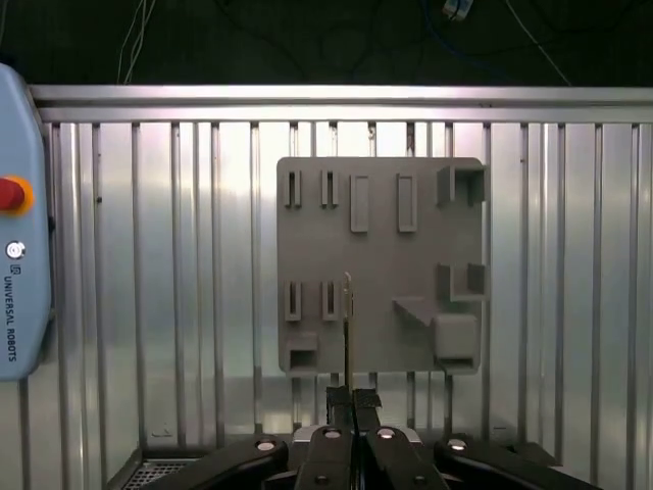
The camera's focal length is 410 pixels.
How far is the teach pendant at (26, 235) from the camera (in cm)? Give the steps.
Real size ~ 27.5 cm
Endpoints: (26, 86), (26, 377)
Size in pixels = 377 - 86 = 291 px
Distance = focal length * real size / size in pixels = 410 * 27.5 / 291 = 38.7 cm
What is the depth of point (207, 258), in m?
0.41
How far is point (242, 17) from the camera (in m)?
1.23
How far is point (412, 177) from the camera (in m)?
0.40
